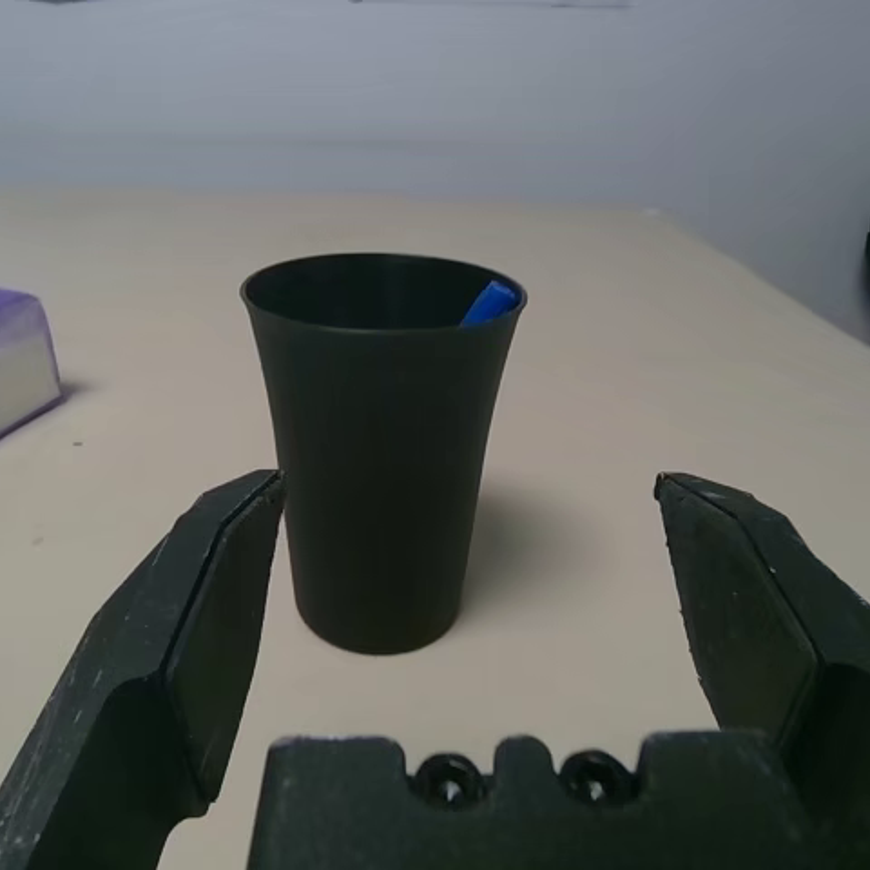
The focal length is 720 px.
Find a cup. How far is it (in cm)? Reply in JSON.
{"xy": [381, 446], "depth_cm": 19.8}
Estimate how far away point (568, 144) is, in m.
1.374
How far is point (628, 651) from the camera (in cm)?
23.8
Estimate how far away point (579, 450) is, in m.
0.369
